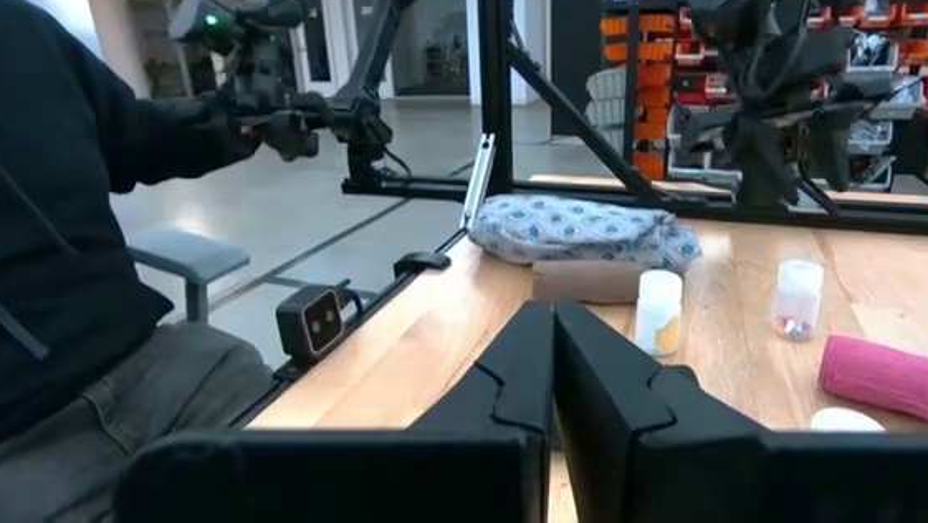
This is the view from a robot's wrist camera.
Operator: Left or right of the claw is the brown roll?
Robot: right
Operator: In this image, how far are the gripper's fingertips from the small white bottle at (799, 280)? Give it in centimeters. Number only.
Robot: 40.5
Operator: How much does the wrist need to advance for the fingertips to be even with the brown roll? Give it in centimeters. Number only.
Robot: 35.3
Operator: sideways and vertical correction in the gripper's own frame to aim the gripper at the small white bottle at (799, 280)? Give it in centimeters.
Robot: right by 23.7, down by 13.8
